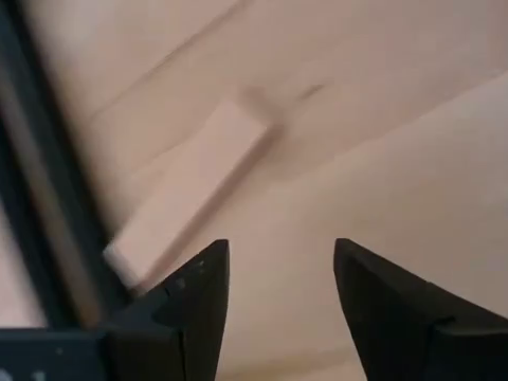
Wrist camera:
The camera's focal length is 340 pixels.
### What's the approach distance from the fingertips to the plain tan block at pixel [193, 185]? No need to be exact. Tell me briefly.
About 7 centimetres.

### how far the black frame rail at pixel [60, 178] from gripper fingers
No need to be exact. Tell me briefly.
16 centimetres in a straight line.

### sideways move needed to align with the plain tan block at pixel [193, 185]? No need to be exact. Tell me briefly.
Close to 4 centimetres left.

